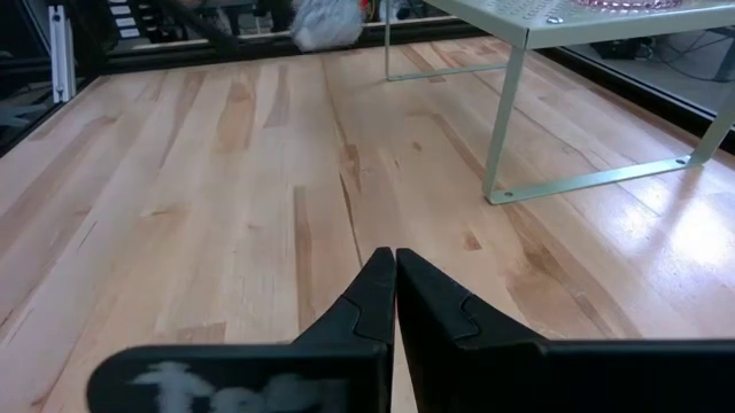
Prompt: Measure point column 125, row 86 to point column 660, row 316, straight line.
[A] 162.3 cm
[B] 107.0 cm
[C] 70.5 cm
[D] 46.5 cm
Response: C

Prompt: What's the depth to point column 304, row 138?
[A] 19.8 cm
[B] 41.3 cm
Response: B

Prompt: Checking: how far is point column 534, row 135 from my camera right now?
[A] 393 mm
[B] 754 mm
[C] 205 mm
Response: A

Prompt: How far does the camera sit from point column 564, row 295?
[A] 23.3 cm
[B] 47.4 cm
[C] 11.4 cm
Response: A

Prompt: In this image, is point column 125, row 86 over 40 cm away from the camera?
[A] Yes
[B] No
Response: A

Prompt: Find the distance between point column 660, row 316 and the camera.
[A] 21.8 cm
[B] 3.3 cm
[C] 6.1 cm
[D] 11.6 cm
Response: A

